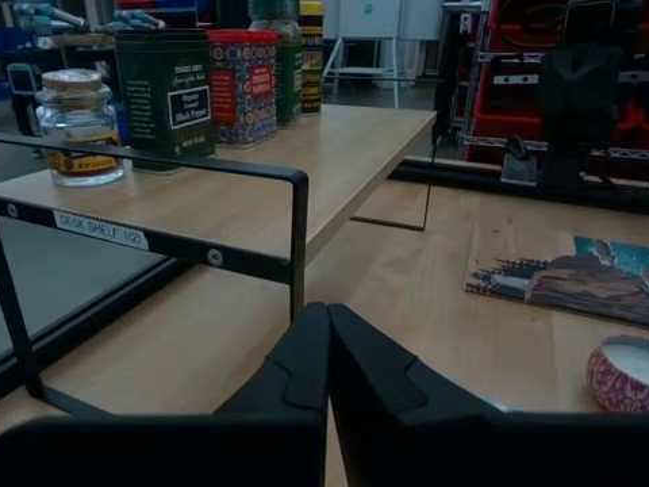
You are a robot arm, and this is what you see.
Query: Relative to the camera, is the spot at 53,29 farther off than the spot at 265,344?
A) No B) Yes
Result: B)
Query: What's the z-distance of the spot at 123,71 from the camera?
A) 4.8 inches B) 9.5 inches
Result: B)
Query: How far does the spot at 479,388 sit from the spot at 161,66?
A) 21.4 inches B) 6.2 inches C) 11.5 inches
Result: C)
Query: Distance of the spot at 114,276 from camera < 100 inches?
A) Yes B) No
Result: A)
